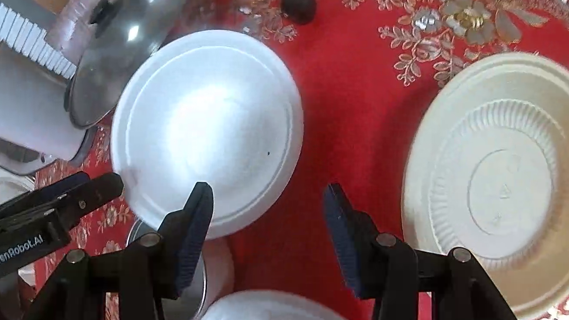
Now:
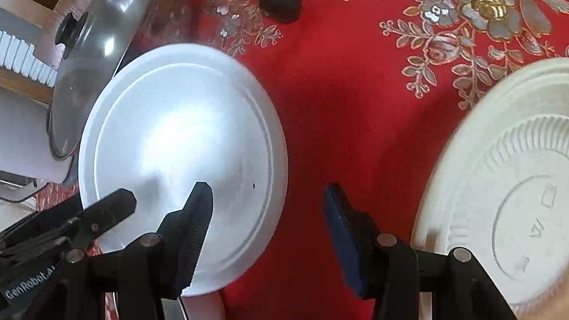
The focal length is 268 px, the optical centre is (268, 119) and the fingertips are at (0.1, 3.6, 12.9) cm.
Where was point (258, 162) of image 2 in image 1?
[274, 134]
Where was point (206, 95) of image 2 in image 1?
[235, 76]
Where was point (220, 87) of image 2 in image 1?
[248, 70]
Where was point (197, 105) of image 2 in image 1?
[226, 84]
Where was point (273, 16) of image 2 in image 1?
[290, 17]
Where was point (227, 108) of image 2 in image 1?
[252, 87]
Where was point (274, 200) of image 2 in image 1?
[287, 163]
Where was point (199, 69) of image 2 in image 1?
[233, 52]
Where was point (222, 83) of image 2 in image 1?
[251, 67]
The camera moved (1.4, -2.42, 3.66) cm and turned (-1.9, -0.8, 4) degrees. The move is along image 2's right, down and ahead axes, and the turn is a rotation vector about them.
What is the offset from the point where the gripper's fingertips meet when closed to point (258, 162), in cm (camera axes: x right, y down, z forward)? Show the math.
Same point in image 1: (274, 134)
Lens distortion: small
Without the rotation = (274, 134) rotated by (1.9, 0.8, -4) degrees = (278, 125)
Shift in y = 125 − 162 = -37 px
Pixels from centre = 125 − 119 = 6 px
Depth = (focal length × move down − pixels from centre × move ahead) / shift = (268 × (-2.42) − 6 × 3.66) / (-37) = (-648.56 − 21.96) / (-37) = -670.52 / (-37) = 18.1 cm
Right of the camera = (x − centre x) × depth / focal length = (258 − 268) × 18.1 / 268 = -0.7 cm
Down from the camera = (y − centre y) × depth / focal length = (162 − 119) × 18.1 / 268 = 2.9 cm
From the fingertips = (right, down, depth) − fingertips = (-0.7, 2.9, 18.1) − (0.1, 3.6, 12.9) = (-0.8, -0.7, 5.2) cm
Between the fingers? no
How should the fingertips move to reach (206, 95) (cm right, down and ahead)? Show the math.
Same point in image 1: (235, 76)
Lens distortion: small
Without the rotation = (235, 76) rotated by (1.9, 0.8, -4) degrees = (235, 69)
Shift in x = 235 − 206 = 29 px
Pixels from centre = 235 − 268 = -33 px
Depth = (focal length × move right − pixels from centre × move ahead) / shift = (268 × 1.4 − (-33) × 3.66) / 29 = (375.2 − (-120.78)) / 29 = 495.98 / 29 = 17.1 cm
Right of the camera = (x − centre x) × depth / focal length = (206 − 268) × 17.1 / 268 = -4.0 cm
Down from the camera = (y − centre y) × depth / focal length = (95 − 119) × 17.1 / 268 = -1.5 cm
From the fingertips = (right, down, depth) − fingertips = (-4.0, -1.5, 17.1) − (0.1, 3.6, 12.9) = (-4.1, -5.1, 4.2) cm
Between the fingers? no
